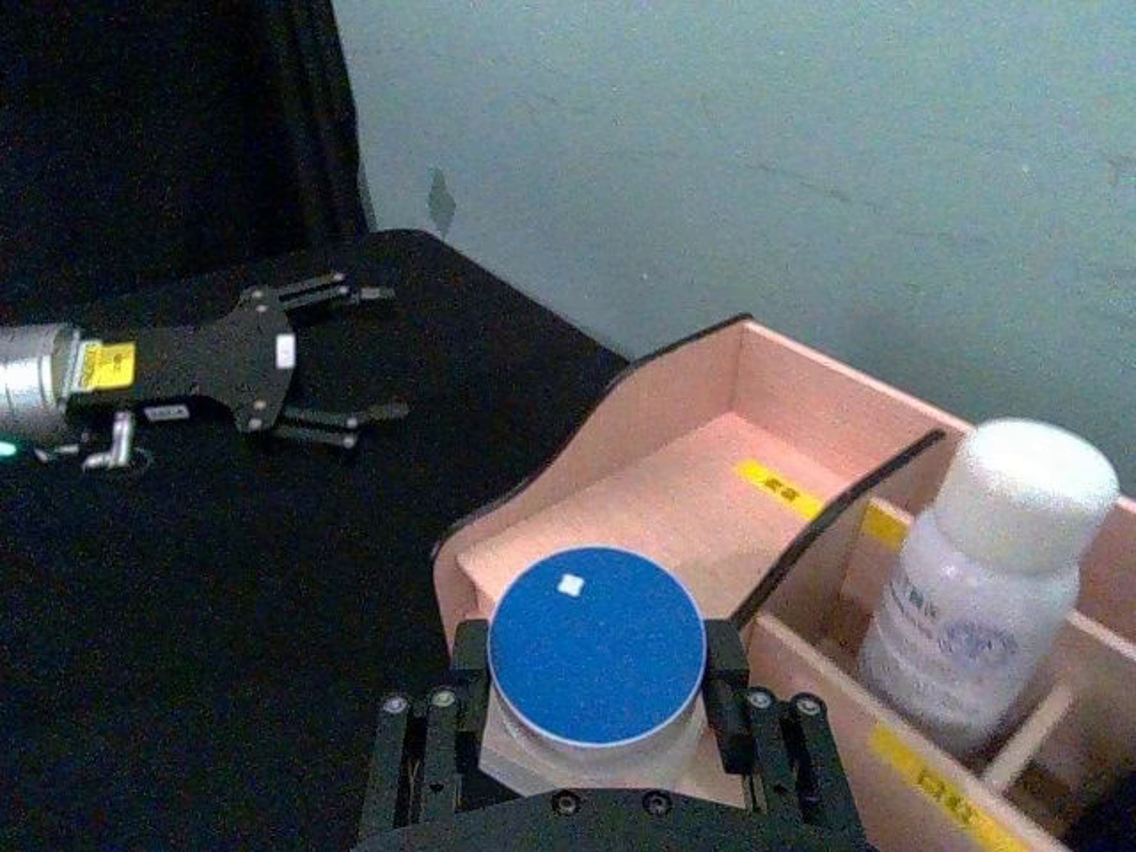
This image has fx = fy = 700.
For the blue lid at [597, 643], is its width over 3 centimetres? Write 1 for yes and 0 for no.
1
